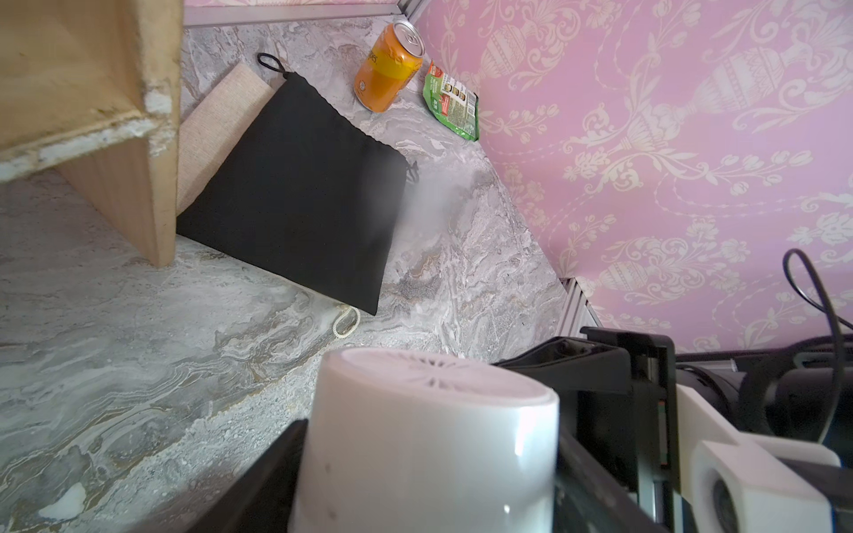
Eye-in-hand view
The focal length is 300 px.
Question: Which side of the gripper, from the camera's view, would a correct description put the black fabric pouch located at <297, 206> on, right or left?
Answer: left

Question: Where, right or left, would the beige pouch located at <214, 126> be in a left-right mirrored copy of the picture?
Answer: right

